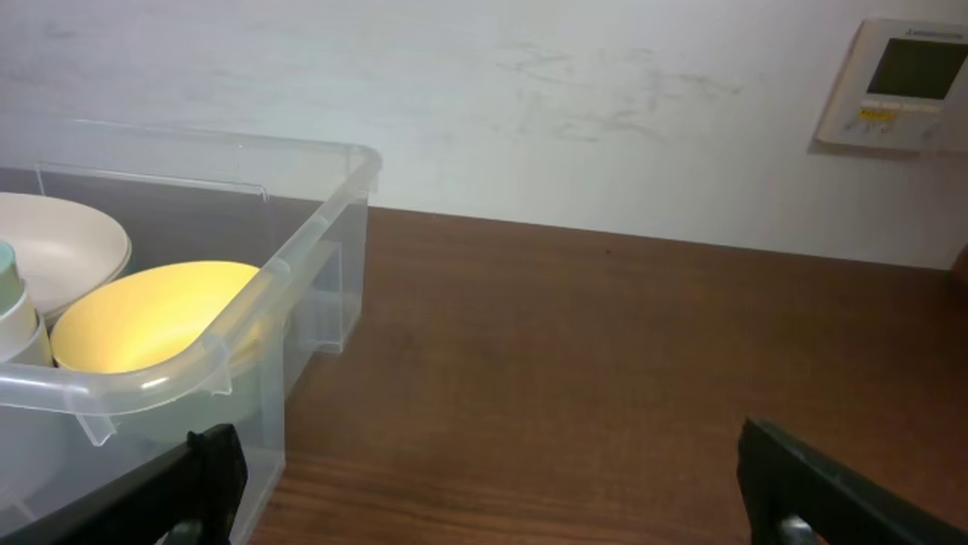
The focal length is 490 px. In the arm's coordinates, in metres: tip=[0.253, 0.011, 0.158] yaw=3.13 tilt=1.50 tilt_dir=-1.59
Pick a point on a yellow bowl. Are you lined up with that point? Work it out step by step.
Yellow bowl: at (144, 321)
Spot straight below the gripper: below the picture
Gap right in the picture ≈ -0.210 m
Gap up in the picture ≈ 0.194 m
Picture right, in the arm's axes = (cos(yaw), sin(yaw)) = (cos(3.13), sin(3.13)) = (-1.000, 0.012)
Picture up, in the arm's axes = (-sin(yaw), cos(yaw)) = (-0.012, -1.000)
Move = gap right · picture right + gap up · picture up = -0.210 · (-1.000, 0.012) + 0.194 · (-0.012, -1.000) = (0.208, -0.197) m
Target = tip + move = (0.253, 0.011) + (0.208, -0.197) = (0.461, -0.186) m
Distance to move = √(0.208² + (-0.197)²) = 0.286 m
Lined up (within 0.02 m)? 0.286 ≥ 0.02, so no
